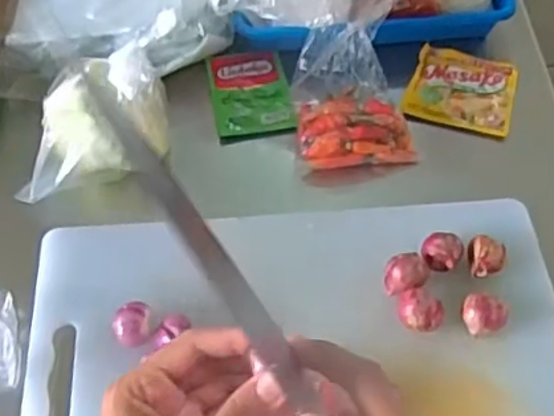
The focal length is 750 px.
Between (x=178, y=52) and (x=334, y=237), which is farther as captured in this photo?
(x=178, y=52)

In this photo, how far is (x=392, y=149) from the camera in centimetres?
59.0

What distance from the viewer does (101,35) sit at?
24.16 inches

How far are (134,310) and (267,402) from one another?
0.592 ft

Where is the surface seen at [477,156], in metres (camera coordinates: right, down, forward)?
(0.162, -0.041, 0.612)

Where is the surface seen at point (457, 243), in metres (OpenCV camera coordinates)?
(0.123, 0.024, 0.521)

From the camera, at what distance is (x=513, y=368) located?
0.484 metres

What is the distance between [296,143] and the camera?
1.957 feet

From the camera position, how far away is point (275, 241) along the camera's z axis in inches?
21.33

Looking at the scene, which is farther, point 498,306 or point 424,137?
point 424,137

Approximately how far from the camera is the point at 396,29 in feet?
2.101

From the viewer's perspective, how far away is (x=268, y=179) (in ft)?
1.944

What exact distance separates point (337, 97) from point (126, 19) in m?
0.187

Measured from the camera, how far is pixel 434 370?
47.4cm

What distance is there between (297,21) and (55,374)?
12.82 inches

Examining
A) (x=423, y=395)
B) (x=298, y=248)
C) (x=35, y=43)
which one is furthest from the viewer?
(x=35, y=43)

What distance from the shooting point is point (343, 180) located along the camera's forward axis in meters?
0.591

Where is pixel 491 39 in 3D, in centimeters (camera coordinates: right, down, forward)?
(19.4, -15.4, 68.3)

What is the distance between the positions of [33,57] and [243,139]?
185 mm

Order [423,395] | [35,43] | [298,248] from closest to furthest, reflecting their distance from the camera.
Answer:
[423,395]
[298,248]
[35,43]

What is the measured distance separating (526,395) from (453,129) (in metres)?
0.230

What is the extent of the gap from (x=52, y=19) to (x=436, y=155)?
0.338 meters

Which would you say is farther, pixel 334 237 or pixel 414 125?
pixel 414 125
